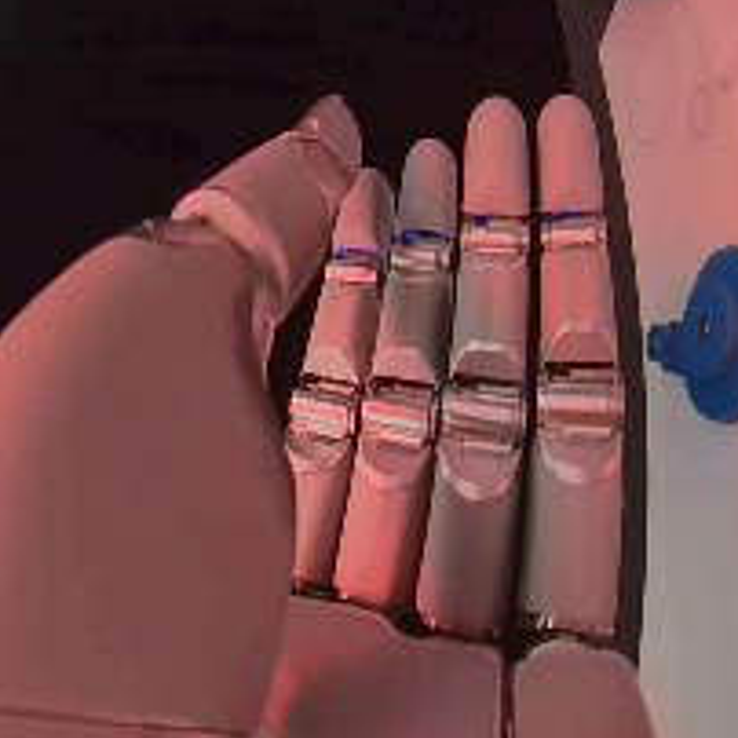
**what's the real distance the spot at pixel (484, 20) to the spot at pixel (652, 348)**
76.9 cm

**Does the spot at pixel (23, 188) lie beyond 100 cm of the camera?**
nope

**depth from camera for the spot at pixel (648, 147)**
30.3 cm

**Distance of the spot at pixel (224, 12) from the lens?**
79.2 cm

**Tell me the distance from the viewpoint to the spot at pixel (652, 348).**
24.6 cm

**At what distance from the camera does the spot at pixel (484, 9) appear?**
83.5 cm

